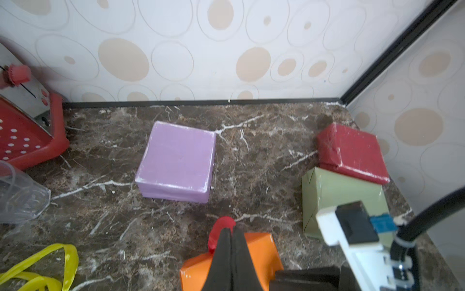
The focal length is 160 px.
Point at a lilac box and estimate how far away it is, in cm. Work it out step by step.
Pixel: (173, 176)
Endpoints: (142, 157), (212, 168)
Size in pixels = √((212 − 142)² + (168 − 157)²) = 71 px
Actual size ≈ 13.3 cm
Distance from the camera = focal length × actual size ÷ size in pixels = 160 × 13.3 ÷ 71 = 30.0 cm
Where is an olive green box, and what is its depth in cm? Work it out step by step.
Pixel: (330, 189)
Endpoints: (302, 209), (370, 182)
Size in pixels = √((370 − 302)² + (209 − 182)²) = 73 px
Actual size ≈ 17.2 cm
Distance from the camera = focal length × actual size ÷ size in pixels = 160 × 17.2 ÷ 73 = 37.7 cm
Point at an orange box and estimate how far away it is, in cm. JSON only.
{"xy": [260, 244], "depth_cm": 24.1}
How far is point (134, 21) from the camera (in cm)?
33.5
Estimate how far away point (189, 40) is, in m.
0.39
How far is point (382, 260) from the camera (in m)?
0.15
